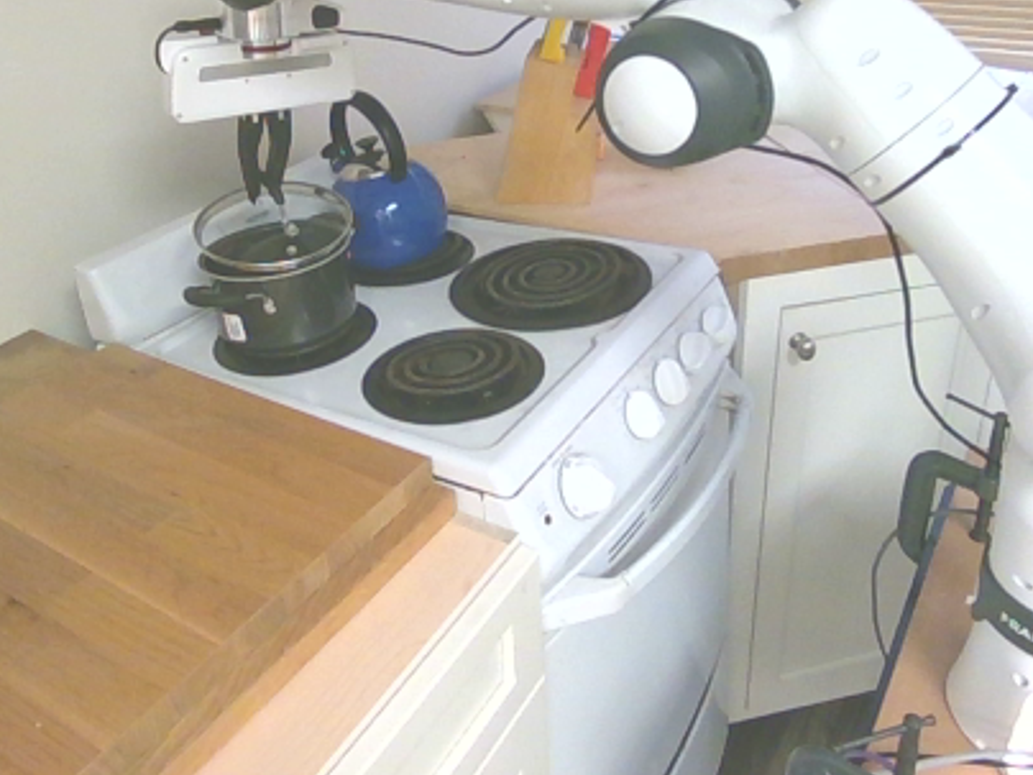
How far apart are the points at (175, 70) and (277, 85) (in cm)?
10.5
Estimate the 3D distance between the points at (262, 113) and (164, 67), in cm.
10.8
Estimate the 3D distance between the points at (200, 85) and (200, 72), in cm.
1.2
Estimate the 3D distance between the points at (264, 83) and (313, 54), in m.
0.059
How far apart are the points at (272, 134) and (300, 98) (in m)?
0.048
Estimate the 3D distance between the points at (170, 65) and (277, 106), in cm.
11.8
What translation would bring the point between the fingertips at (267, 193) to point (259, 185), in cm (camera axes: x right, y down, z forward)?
-0.4, -0.7, -2.0
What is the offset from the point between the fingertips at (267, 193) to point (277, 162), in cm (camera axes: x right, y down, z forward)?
1.4, -3.1, -1.9
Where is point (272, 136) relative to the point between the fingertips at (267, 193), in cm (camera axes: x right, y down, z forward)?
1.1, -5.7, -3.3
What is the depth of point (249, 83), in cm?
101.4
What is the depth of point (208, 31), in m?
0.989
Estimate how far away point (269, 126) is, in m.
1.050
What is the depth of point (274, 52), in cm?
100.2
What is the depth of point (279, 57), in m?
1.023
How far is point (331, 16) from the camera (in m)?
1.016
